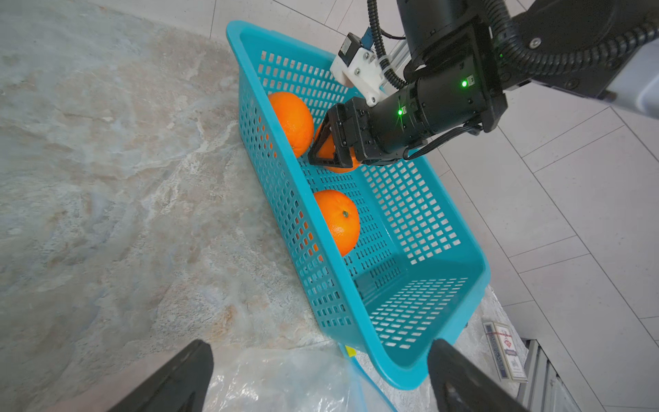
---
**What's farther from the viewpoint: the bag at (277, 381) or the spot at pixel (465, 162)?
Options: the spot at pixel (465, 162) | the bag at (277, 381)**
the spot at pixel (465, 162)

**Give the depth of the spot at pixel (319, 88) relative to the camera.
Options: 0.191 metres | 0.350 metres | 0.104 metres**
0.350 metres

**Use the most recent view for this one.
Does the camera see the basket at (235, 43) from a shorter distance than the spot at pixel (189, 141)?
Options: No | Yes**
Yes

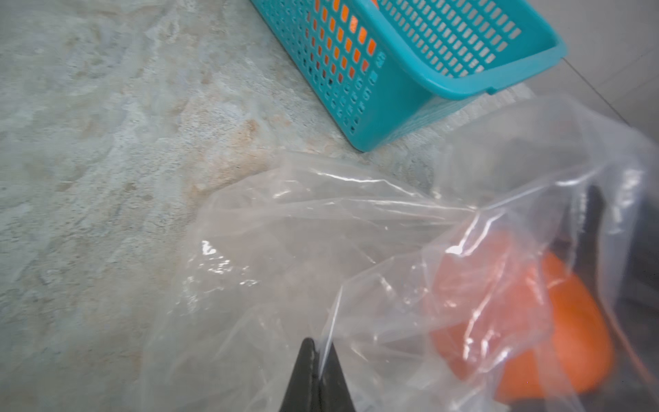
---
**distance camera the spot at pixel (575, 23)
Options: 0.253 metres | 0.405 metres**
0.405 metres

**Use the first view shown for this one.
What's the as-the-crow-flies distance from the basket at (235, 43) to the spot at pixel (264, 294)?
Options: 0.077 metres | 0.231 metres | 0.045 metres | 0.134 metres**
0.231 metres

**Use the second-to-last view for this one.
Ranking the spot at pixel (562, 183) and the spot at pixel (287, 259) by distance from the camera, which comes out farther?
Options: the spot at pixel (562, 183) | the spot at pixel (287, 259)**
the spot at pixel (562, 183)

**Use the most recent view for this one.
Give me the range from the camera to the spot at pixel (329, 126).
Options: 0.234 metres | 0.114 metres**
0.234 metres

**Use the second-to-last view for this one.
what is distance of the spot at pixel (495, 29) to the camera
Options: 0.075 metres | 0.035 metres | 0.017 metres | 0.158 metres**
0.158 metres

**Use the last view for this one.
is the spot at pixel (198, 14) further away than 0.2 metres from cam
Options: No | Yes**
Yes

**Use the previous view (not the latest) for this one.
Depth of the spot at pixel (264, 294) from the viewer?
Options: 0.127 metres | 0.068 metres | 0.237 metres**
0.237 metres

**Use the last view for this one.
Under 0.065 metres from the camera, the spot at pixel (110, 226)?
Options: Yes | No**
No

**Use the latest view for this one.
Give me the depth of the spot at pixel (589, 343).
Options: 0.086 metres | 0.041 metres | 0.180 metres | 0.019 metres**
0.086 metres

